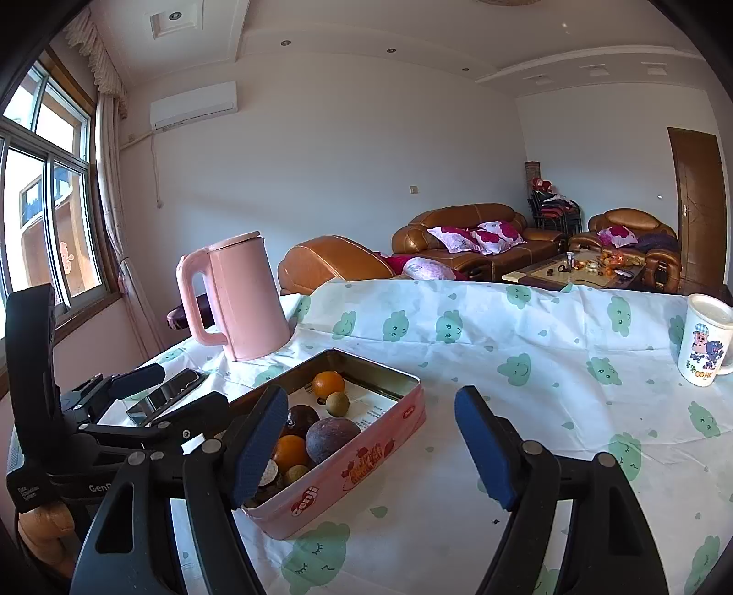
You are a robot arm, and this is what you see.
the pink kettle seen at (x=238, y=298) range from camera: 0.45 meters
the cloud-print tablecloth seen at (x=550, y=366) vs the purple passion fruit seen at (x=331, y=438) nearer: the purple passion fruit
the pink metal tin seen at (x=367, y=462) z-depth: 0.22 meters
